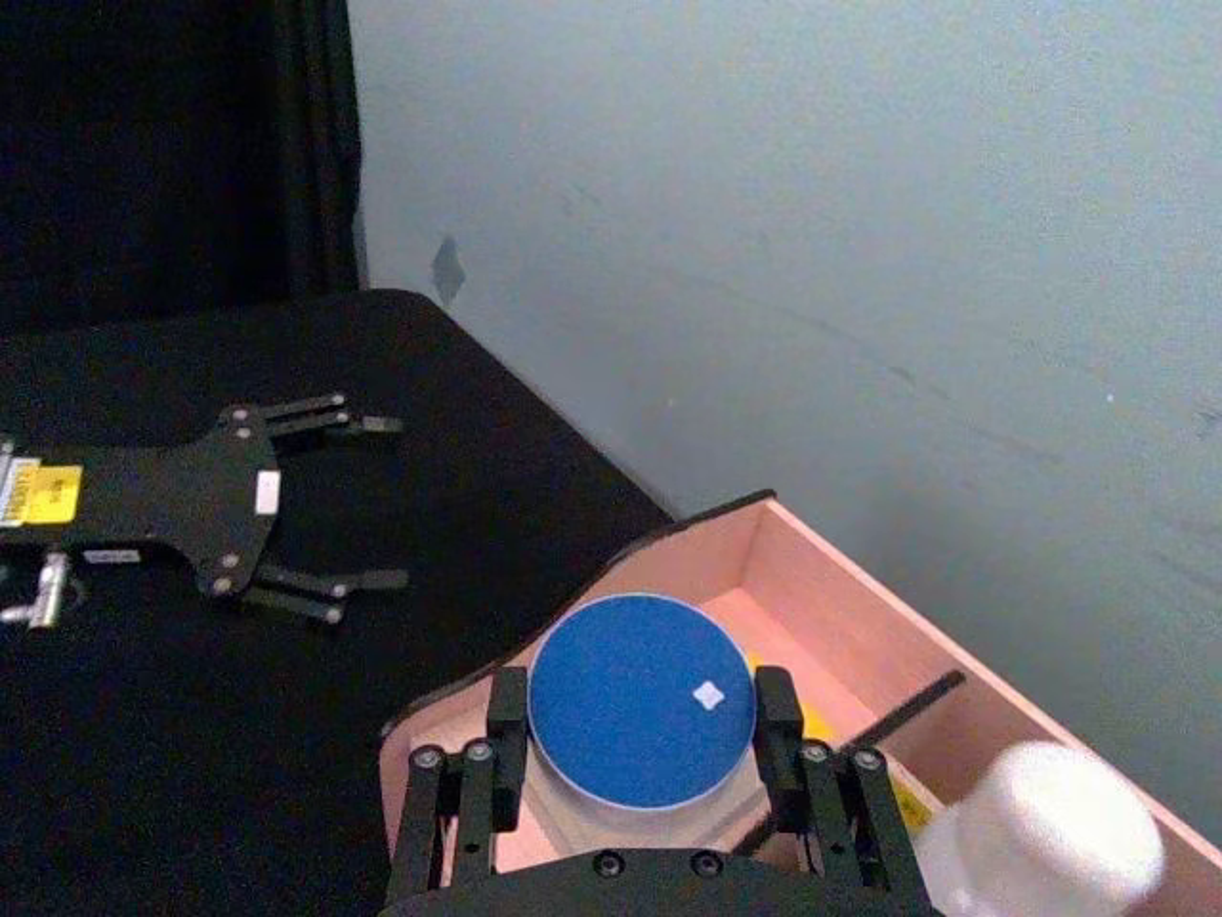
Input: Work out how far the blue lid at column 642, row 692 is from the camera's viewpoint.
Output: I'd say 15.3 cm.
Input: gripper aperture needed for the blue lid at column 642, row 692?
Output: Looks like 4.5 cm.
